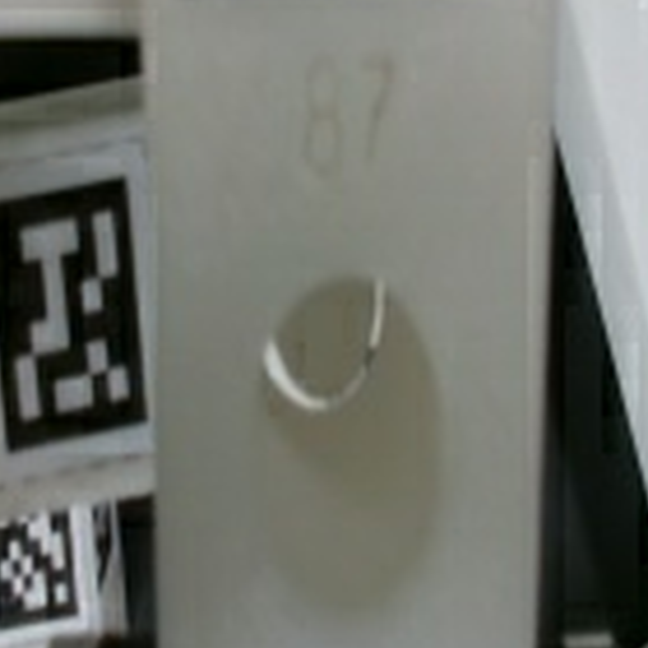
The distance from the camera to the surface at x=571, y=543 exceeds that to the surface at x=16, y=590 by 4.1 cm.
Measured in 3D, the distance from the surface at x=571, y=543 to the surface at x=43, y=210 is 16.8 cm.
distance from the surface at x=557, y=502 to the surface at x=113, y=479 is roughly 14.9 cm
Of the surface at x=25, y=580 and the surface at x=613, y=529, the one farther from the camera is the surface at x=613, y=529.
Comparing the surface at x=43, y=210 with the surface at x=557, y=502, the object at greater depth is the surface at x=557, y=502.
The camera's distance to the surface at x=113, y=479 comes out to 10.1 cm.
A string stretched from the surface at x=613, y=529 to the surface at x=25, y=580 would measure 16.1 cm.
